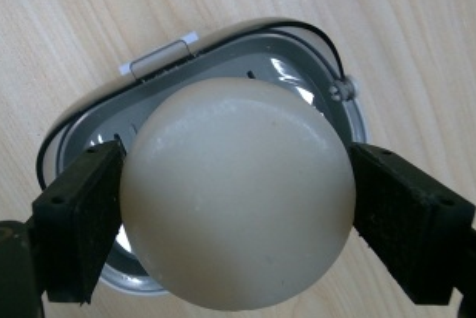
The real-world width of the white ball is close to 2.2 in.
The white ball appears at a camera distance of 3.0 in.
